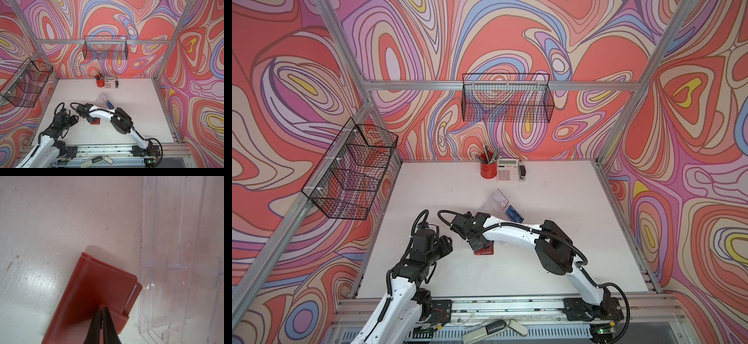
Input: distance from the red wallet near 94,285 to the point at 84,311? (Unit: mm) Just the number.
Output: 28
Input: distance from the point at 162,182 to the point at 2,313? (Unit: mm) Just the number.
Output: 209
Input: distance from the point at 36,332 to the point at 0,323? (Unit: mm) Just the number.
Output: 35
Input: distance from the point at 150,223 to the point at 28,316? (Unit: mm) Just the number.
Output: 163
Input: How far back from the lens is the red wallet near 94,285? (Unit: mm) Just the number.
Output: 92
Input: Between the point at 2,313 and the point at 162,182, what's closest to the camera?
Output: point at 2,313
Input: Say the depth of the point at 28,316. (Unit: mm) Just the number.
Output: 87
